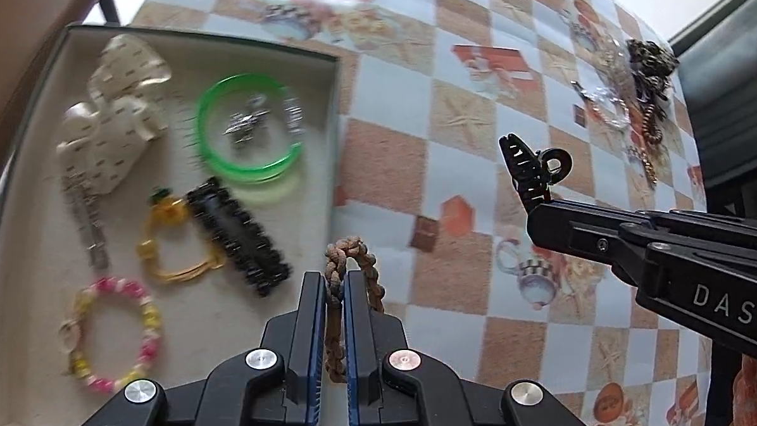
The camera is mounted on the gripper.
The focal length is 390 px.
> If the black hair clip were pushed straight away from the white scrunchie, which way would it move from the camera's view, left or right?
right
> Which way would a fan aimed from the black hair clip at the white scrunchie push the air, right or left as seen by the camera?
left
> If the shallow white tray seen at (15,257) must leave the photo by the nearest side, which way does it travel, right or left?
left
